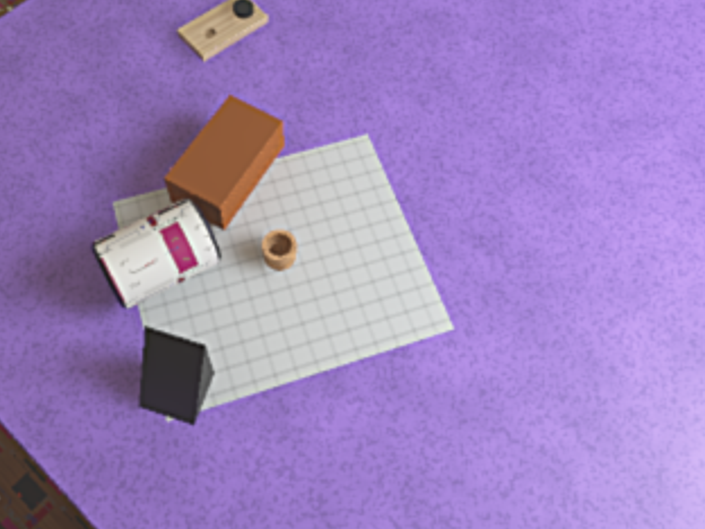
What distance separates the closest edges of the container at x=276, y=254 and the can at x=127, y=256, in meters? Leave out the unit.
0.04
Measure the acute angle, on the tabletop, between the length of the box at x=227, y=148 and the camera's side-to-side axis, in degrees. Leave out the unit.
62
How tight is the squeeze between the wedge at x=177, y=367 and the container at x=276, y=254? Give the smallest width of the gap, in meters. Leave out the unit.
0.12
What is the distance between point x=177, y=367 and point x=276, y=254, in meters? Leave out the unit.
0.17
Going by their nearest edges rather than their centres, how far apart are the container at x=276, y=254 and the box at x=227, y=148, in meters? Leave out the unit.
0.05
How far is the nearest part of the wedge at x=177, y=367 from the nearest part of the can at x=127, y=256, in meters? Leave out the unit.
0.05
